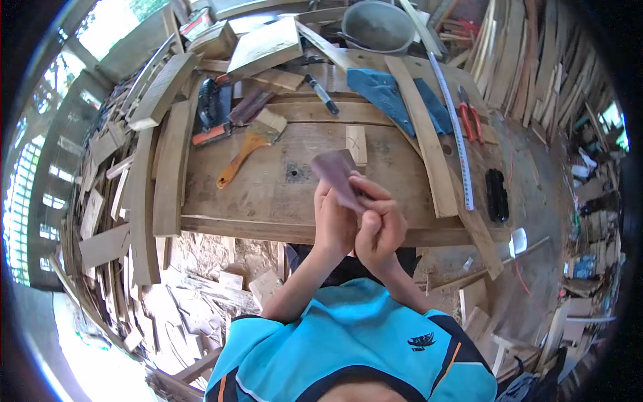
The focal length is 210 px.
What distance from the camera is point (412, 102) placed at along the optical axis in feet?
1.175

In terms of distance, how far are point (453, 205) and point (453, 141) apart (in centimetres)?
16.3

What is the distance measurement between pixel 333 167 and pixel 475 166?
1.132 ft

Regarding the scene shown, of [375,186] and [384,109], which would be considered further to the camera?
[384,109]

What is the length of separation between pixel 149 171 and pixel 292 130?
36.1 centimetres

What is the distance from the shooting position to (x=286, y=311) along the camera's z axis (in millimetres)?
287

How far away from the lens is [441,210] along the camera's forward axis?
0.299 meters

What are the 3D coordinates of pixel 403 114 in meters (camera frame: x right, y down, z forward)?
(0.168, -0.179, 0.358)

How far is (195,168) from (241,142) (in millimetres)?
121

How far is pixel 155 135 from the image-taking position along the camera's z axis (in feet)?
1.270

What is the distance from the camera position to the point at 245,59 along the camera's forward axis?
1.250 ft

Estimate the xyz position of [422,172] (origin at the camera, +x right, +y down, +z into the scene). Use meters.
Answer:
(0.193, -0.061, 0.350)

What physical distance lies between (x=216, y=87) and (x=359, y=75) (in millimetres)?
352

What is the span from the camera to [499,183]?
308mm

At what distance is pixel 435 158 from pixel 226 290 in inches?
51.44

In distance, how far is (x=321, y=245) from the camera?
0.239 meters

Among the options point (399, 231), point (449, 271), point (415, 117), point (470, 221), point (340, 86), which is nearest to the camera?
point (399, 231)

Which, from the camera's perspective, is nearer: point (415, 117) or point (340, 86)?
point (415, 117)

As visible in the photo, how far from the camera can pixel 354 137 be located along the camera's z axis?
359mm

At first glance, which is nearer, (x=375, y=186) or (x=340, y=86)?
(x=375, y=186)

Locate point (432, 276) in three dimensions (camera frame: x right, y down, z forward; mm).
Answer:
(687, 434, 1062)

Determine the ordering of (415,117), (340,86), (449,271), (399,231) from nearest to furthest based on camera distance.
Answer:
(399,231) < (415,117) < (340,86) < (449,271)

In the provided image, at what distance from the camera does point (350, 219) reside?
236 millimetres
